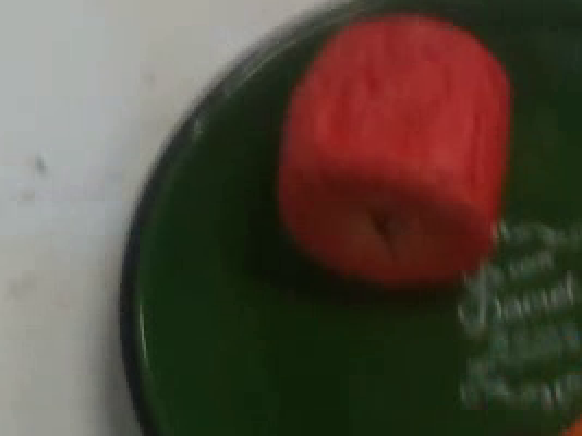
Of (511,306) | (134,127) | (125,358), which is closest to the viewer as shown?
(125,358)

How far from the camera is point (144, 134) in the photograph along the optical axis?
441 mm

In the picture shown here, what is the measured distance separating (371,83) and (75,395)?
0.13 m

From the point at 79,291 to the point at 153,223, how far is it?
4.0 centimetres

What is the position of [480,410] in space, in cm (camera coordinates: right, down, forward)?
(5.6, 5.7, 38.5)

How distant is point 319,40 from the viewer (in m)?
0.42

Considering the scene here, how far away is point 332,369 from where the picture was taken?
15.51 inches

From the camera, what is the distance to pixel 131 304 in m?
0.38

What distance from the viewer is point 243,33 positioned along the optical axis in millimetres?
459

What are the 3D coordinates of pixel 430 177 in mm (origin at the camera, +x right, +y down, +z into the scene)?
(38, -11, 356)

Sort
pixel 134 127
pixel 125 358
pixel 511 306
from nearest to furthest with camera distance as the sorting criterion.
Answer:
1. pixel 125 358
2. pixel 511 306
3. pixel 134 127

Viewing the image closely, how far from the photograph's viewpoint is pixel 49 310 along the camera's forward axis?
41.1 centimetres

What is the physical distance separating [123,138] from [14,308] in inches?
2.63

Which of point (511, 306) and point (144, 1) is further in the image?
point (144, 1)

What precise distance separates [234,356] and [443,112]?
3.78 inches

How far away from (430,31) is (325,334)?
0.10m

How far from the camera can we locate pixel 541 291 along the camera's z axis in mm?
402

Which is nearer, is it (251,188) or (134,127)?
(251,188)

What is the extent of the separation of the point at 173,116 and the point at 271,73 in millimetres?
44

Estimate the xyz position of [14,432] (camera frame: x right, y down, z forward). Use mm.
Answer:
(-79, 62, 392)

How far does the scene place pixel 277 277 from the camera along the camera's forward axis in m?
0.41

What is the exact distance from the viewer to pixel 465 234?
0.37 m
